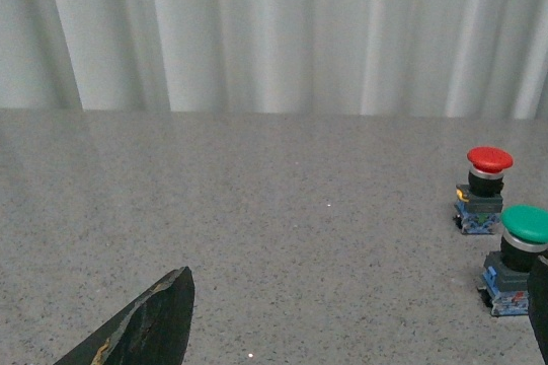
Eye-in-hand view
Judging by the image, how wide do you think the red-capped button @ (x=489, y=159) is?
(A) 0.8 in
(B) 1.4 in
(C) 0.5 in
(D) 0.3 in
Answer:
B
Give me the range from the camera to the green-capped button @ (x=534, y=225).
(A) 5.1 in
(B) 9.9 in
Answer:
B
